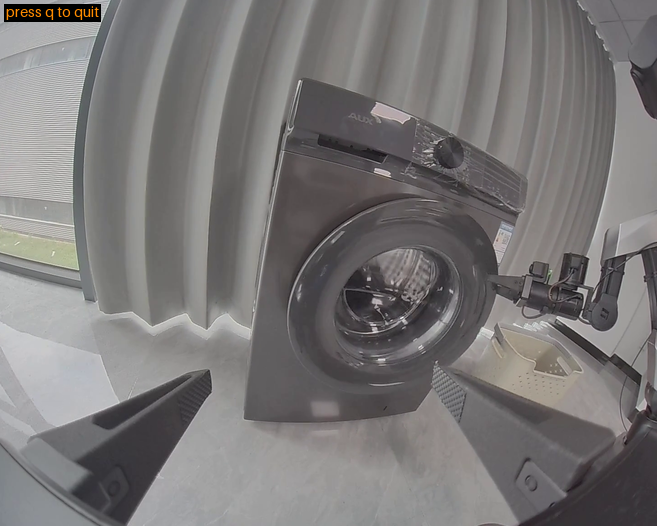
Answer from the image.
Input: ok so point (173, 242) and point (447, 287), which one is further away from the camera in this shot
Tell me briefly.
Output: Point (173, 242) is deeper.
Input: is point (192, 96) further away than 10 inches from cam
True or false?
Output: True
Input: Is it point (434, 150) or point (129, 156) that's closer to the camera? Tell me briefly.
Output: That's point (434, 150).
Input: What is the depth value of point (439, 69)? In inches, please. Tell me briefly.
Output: Close to 28.4 inches.
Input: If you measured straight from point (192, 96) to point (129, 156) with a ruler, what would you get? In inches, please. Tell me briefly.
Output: I get 11.2 inches.
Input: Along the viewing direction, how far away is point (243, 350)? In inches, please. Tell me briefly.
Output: I'd say 34.0 inches.
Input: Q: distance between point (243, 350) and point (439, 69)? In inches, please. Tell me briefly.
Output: Roughly 53.9 inches in a straight line.
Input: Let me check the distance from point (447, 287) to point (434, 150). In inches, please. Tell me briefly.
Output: ~12.7 inches
